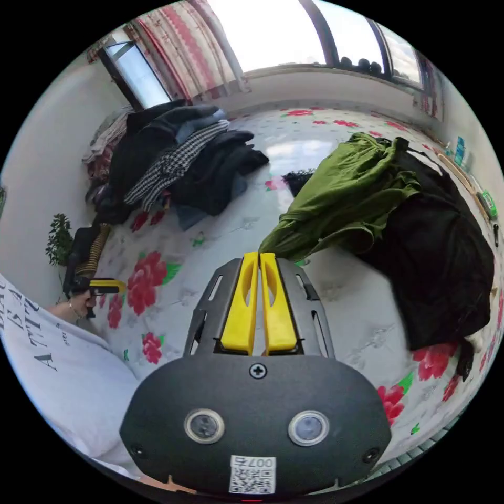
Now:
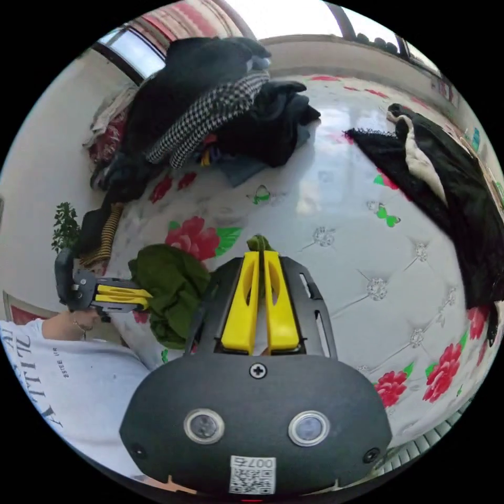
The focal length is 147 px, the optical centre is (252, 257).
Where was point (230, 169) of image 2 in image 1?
[183, 215]
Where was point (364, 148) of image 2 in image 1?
[295, 192]
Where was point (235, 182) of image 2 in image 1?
[185, 227]
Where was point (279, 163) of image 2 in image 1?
[216, 212]
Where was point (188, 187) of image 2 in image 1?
[157, 224]
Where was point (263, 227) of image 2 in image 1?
[193, 266]
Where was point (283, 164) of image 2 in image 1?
[219, 213]
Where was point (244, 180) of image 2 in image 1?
[191, 225]
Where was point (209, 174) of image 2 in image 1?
[172, 214]
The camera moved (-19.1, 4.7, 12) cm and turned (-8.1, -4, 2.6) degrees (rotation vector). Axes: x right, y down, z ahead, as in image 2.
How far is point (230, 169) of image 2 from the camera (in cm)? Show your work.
Same point in image 1: (183, 215)
Lens distortion: too large to triangulate
Depth by eye ≈ 44.2 cm
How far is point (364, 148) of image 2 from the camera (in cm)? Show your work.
Same point in image 1: (295, 192)
Lens distortion: too large to triangulate
Depth by eye ≈ 31.6 cm
